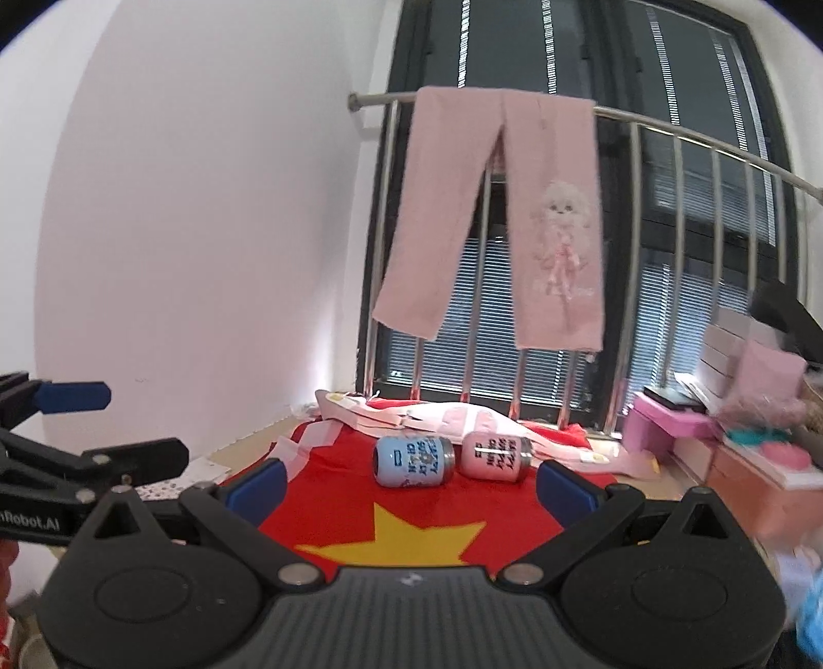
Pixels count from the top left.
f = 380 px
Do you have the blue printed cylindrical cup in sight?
yes
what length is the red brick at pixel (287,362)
I don't see the red brick anywhere in the frame.
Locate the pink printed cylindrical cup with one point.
(495,457)
